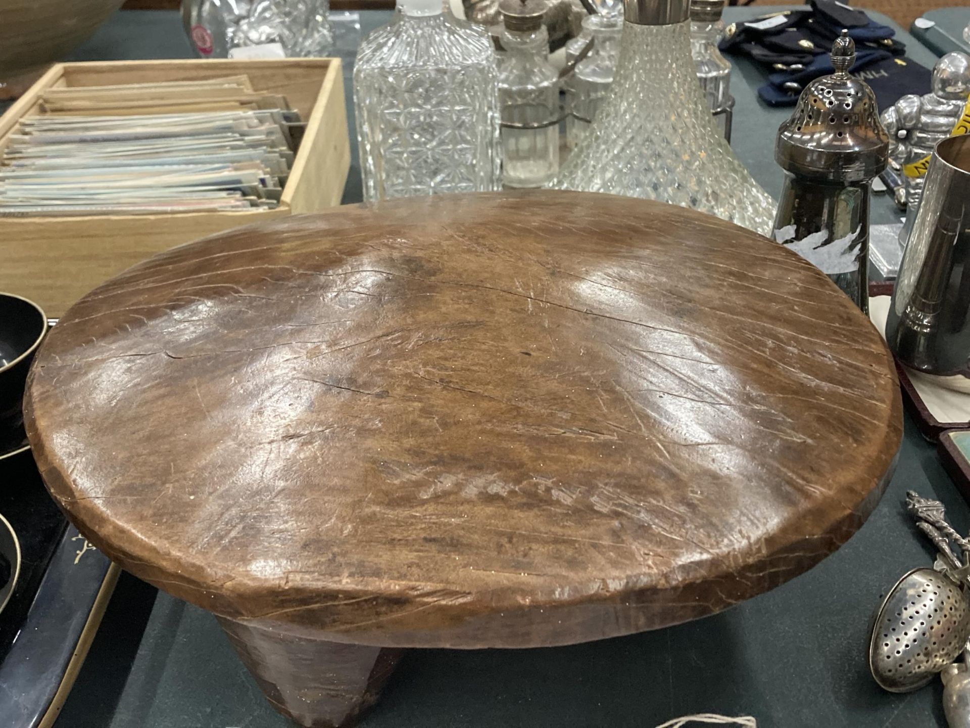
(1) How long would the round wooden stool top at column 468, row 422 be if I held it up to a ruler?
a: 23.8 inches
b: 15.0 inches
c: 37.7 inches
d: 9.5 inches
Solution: b
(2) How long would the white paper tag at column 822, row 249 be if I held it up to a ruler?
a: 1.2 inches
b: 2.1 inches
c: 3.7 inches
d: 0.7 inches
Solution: b
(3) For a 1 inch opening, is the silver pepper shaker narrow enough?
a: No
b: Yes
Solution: a
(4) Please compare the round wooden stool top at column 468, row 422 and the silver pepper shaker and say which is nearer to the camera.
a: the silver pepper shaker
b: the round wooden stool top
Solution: b
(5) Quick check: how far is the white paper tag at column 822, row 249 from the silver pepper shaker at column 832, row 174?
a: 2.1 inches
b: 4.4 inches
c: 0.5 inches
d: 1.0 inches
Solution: a
